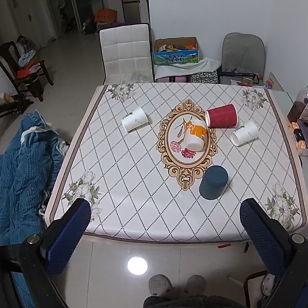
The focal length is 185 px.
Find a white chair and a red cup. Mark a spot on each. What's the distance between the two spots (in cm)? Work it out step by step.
White chair: at (125, 54), depth ~ 132.4 cm
Red cup: at (222, 116), depth ~ 63.2 cm
Offset in the image plane ~ 80.7 cm
Depth offset = 132.4 - 63.2 = 69.2 cm
Distance = sqrt(offset in the image plane**2 + depth offset**2) = sqrt(80.7**2 + 69.2**2) = 106.3 cm
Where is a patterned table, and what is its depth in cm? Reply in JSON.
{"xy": [133, 176], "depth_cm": 57.9}
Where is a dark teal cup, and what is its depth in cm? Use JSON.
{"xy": [213, 182], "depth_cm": 45.1}
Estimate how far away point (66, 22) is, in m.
3.585
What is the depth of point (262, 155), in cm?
60.1
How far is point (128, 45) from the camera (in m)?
1.273
